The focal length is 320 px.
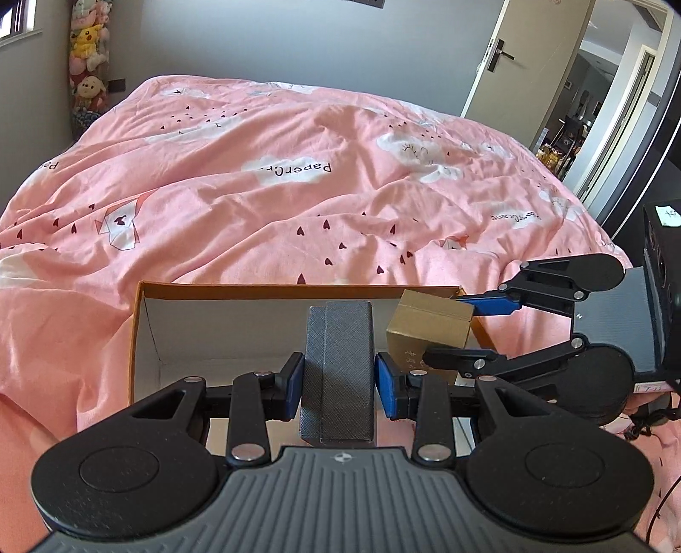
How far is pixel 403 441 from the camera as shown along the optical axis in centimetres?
25.2

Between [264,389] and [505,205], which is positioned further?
[505,205]

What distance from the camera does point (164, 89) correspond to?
0.759 metres

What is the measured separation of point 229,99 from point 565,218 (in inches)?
42.36

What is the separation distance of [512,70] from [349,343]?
237.2 cm

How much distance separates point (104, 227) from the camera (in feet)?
1.154

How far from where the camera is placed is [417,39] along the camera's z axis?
1493 mm

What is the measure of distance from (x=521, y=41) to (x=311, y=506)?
2462mm

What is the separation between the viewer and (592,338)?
0.140 meters

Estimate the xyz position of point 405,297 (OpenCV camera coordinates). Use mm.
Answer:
(50, 10, 245)

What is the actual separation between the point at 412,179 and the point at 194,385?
64.7 cm

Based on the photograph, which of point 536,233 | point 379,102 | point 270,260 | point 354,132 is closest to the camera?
point 270,260

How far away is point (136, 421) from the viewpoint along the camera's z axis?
62mm

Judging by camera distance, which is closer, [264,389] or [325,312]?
[264,389]

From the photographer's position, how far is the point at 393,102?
1.071 metres

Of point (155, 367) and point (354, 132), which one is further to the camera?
point (354, 132)

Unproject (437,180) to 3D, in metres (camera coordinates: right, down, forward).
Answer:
(0.223, -0.243, 0.691)

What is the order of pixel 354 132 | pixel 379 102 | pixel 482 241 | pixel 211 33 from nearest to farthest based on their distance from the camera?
pixel 482 241, pixel 354 132, pixel 379 102, pixel 211 33

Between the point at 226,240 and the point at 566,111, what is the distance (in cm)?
517.7

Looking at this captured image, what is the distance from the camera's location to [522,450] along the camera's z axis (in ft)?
0.181

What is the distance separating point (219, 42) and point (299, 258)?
1.802m

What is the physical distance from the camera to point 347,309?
15.2 centimetres

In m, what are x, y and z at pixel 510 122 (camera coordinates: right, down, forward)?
(1.265, -1.221, 1.919)
